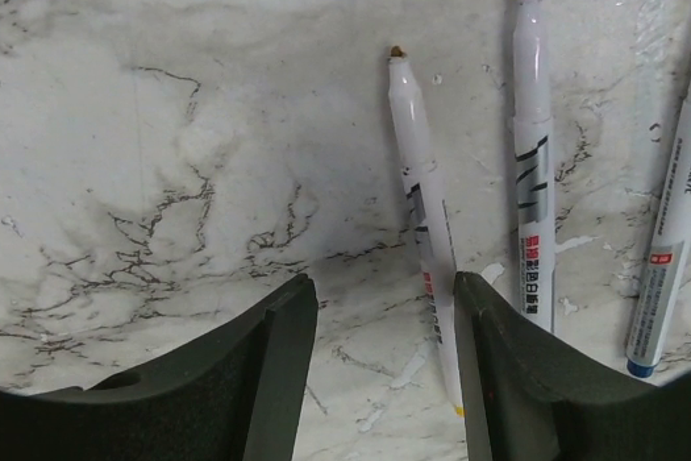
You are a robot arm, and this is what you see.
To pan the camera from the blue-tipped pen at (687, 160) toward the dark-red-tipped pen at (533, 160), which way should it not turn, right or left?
right
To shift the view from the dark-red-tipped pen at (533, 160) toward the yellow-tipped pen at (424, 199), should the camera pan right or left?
left
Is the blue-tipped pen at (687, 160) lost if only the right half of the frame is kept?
no
